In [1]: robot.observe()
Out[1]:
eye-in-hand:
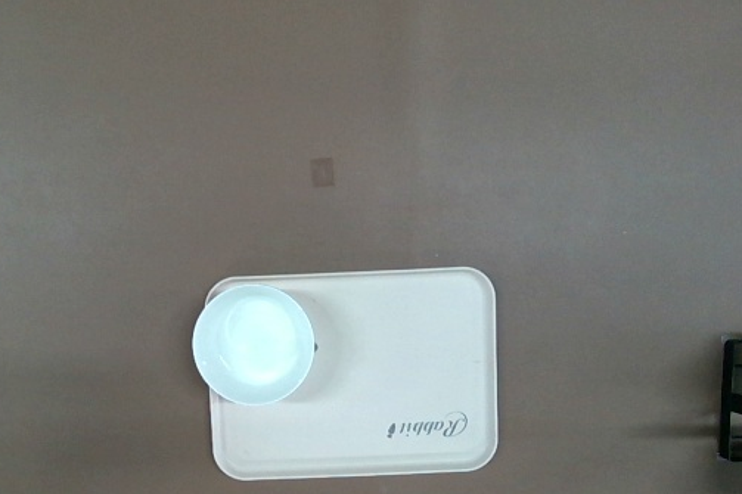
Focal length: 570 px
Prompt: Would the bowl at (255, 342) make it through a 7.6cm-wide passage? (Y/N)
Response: N

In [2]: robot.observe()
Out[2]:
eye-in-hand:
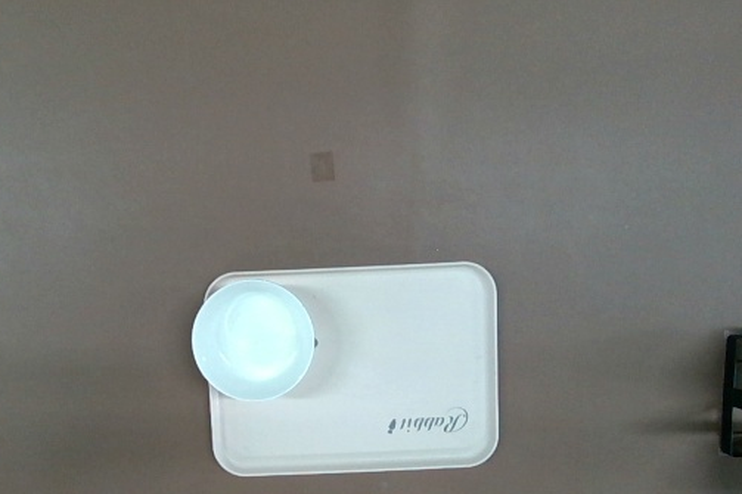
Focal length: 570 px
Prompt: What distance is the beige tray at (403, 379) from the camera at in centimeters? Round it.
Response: approximately 61cm

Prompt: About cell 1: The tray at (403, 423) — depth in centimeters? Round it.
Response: approximately 61cm

